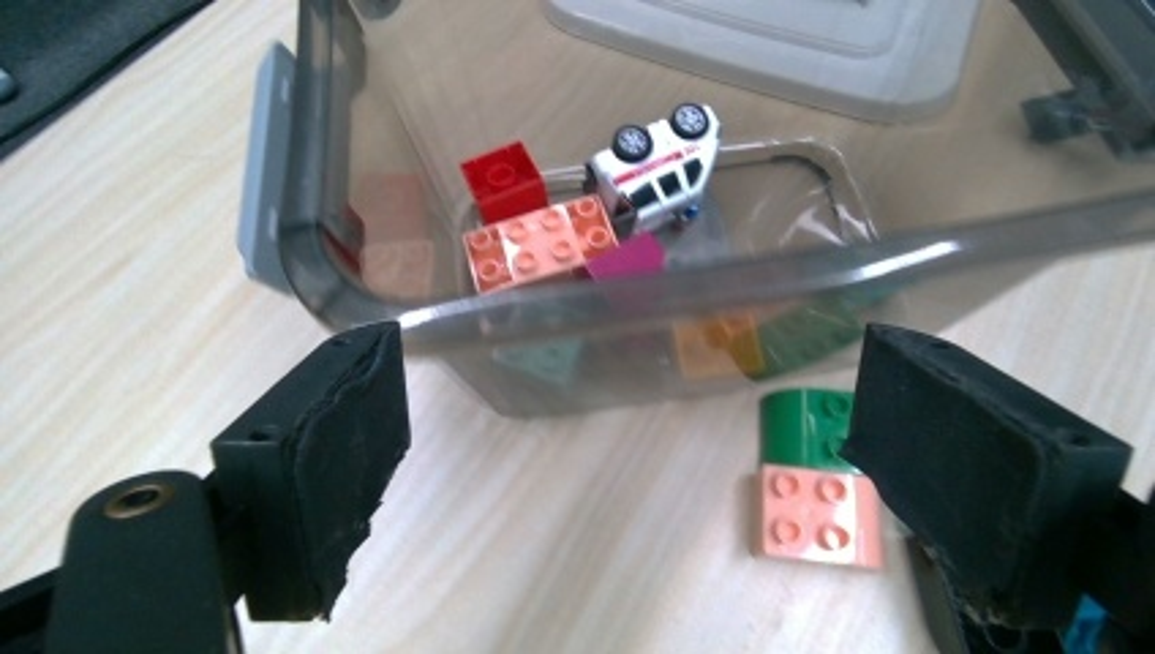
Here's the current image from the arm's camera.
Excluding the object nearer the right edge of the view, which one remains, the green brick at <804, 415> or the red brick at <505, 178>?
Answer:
The red brick.
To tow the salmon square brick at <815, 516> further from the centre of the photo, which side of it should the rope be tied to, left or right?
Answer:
Right.
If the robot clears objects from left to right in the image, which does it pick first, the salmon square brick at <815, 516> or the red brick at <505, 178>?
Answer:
The red brick.
